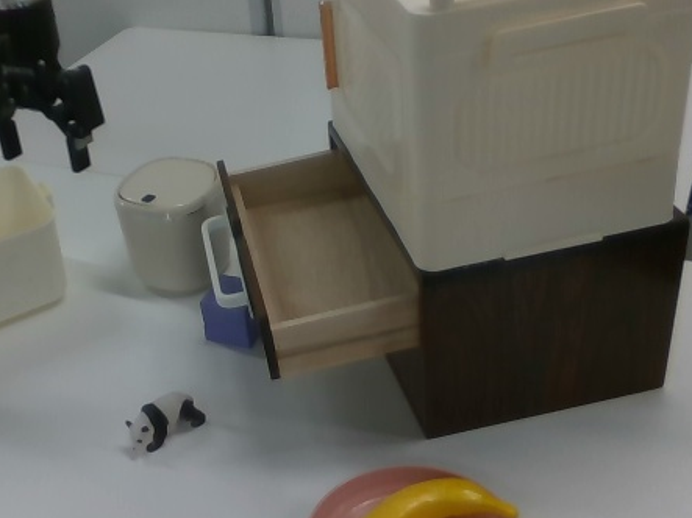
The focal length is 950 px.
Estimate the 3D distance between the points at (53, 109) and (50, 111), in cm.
0.3
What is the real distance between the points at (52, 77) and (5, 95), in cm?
6.1
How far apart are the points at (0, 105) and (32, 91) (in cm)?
5.3
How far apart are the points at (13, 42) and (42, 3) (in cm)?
4.8
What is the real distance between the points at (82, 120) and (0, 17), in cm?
11.5
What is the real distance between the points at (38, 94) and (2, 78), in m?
0.049
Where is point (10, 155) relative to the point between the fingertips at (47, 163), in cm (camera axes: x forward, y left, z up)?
1.4, 4.1, 0.9
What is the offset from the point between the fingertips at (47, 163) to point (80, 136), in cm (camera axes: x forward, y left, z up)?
-5.2, -4.1, 2.0
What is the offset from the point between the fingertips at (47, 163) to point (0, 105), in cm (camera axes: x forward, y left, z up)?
-3.0, 3.9, 5.3
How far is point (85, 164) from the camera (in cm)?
91.3
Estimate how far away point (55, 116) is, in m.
0.887
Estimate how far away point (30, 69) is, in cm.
88.2
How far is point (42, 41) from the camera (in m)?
0.863
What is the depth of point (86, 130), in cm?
87.9
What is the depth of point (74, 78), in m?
0.861
